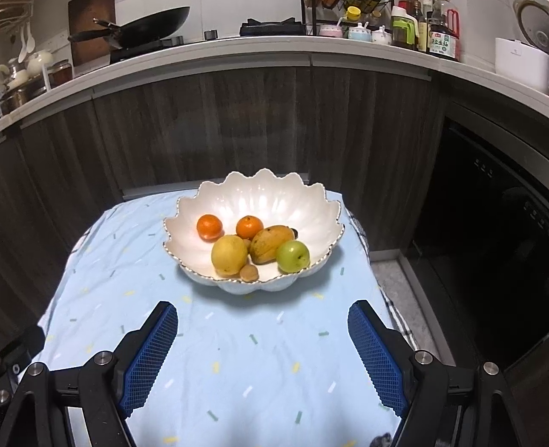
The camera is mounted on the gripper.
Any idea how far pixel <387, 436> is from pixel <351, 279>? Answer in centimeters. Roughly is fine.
23 cm
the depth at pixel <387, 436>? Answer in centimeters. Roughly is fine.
19 cm
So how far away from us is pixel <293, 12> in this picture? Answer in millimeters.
863 mm
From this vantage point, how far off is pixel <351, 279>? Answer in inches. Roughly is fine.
15 in
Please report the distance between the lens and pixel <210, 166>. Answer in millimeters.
707 mm
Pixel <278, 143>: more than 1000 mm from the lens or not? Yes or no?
No
